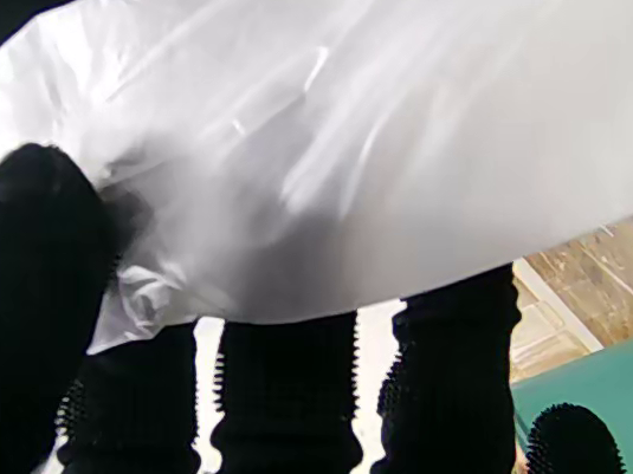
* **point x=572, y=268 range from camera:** 67.4 cm.
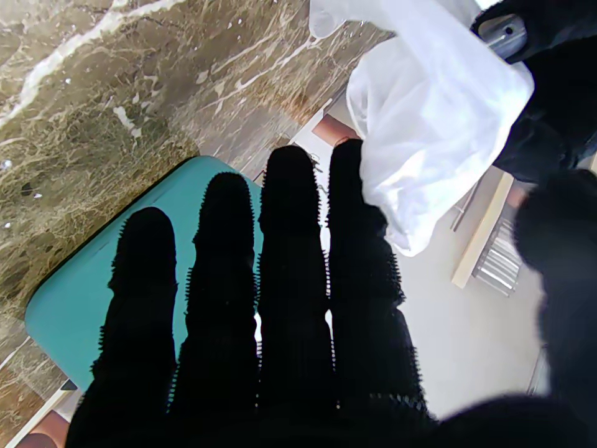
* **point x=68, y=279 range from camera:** 26.5 cm.
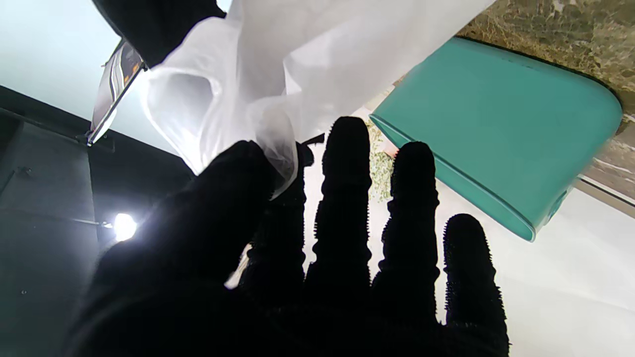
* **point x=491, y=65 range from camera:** 30.7 cm.
